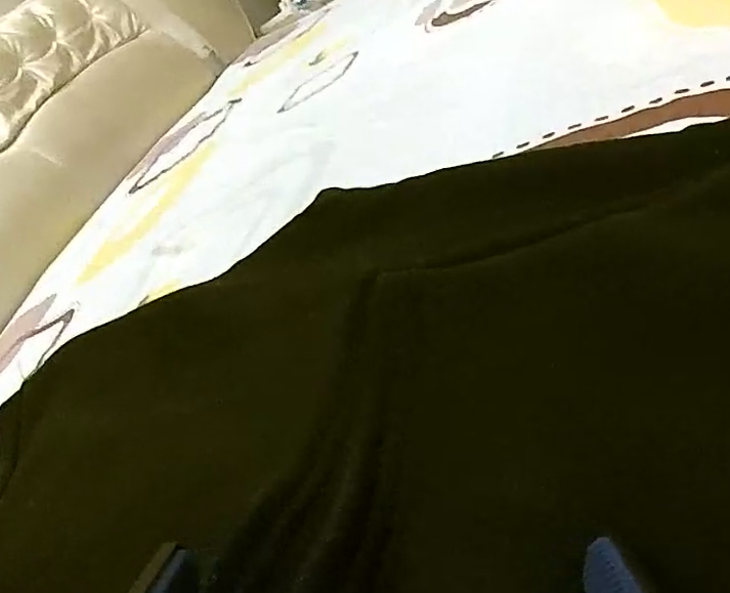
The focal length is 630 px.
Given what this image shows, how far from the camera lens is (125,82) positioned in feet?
4.526

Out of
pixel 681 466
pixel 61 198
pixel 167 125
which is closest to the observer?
pixel 681 466

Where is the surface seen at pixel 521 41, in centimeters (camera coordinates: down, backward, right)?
(-17.8, -40.1, 10.4)

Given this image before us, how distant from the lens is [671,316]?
0.126 metres

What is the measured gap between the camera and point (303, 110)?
0.647 metres

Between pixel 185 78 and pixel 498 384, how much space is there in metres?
1.574

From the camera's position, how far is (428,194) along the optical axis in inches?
9.44

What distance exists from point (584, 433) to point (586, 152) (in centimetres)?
10.8

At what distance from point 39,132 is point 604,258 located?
1.322 m

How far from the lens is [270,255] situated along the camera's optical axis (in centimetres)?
29.5

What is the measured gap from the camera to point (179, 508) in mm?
186

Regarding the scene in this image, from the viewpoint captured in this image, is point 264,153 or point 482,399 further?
point 264,153

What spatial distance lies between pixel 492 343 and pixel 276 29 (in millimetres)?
1894

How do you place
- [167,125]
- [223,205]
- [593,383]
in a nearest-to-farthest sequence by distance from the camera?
[593,383] → [223,205] → [167,125]

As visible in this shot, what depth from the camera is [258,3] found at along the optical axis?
2.389 meters

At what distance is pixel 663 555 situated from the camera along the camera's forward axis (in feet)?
0.311

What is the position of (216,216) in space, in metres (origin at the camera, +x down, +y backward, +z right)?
(-0.071, -0.539, -0.129)

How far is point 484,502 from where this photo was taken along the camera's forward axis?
12.4cm

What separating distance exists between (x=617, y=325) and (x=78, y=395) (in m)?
0.283

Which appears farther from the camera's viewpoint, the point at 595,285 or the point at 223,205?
the point at 223,205

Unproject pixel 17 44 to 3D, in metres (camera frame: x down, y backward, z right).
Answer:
(-0.632, -1.269, -0.827)

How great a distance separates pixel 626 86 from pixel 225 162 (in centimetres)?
51.8

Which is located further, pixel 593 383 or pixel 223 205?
pixel 223 205
